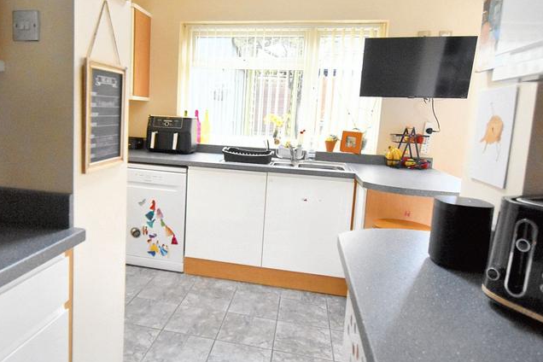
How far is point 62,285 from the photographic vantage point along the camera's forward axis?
39.9 inches

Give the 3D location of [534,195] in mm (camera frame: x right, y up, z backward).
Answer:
(580, -28, -953)

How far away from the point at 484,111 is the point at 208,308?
6.21ft

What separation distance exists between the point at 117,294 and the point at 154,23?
8.70 feet

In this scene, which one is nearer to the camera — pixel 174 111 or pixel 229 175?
pixel 229 175

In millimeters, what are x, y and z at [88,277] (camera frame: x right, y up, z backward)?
(-628, -328, -1179)

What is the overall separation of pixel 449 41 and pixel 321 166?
1.22 meters

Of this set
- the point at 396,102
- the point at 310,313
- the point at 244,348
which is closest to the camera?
the point at 244,348

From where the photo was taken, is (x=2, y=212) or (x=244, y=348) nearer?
(x=2, y=212)

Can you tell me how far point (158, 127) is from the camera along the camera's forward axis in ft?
9.85

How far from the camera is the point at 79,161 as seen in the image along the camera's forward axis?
3.52 feet

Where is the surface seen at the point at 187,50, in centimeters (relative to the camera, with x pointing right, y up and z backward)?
(-80, 122, -324)

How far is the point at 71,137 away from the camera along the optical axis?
102cm

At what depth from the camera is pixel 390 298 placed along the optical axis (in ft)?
2.79

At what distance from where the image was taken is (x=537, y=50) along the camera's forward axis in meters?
0.76

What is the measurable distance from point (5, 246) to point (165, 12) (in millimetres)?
2870

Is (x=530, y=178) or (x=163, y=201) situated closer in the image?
(x=530, y=178)

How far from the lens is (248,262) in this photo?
2769 millimetres

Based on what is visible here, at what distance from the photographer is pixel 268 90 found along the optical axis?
129 inches

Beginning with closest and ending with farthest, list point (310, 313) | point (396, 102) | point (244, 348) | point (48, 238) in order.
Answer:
point (48, 238) → point (244, 348) → point (310, 313) → point (396, 102)

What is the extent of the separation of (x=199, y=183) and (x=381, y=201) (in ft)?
4.13

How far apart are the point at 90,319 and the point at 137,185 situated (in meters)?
1.61

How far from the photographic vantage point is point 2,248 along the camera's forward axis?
2.84ft
